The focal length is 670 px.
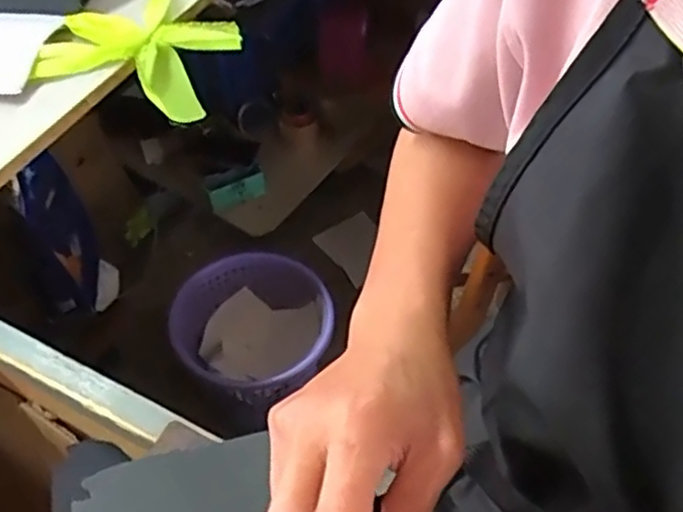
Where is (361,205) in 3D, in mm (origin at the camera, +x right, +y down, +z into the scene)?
(51, -128, 1705)

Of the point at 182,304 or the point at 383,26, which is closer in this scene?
the point at 182,304

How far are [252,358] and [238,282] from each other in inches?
6.21

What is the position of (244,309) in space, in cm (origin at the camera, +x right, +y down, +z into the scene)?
(-19.0, 10.5, 130.1)

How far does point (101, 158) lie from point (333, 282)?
0.59 meters

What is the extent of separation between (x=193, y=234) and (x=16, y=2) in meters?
0.58

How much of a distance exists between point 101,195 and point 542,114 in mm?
1421

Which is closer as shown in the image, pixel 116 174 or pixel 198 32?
pixel 198 32

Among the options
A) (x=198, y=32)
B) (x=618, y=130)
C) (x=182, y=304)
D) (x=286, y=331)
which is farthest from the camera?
(x=286, y=331)

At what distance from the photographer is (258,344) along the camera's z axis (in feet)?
4.31

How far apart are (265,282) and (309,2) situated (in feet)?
1.98

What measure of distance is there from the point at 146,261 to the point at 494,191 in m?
1.27

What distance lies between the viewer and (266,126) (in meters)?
1.53

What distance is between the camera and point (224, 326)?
4.245 feet

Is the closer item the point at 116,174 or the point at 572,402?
the point at 572,402

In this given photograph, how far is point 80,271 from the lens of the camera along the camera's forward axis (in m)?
1.17

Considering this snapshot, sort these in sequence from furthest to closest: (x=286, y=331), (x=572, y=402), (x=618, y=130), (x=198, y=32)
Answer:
(x=286, y=331)
(x=198, y=32)
(x=572, y=402)
(x=618, y=130)

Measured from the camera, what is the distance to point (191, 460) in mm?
475

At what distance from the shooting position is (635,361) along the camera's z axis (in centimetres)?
23.9

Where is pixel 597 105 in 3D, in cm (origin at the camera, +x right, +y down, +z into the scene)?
(8.6, -5.0, 22.4)

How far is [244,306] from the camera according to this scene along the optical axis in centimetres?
129.8

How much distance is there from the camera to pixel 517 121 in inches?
11.65

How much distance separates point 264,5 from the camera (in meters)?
1.35
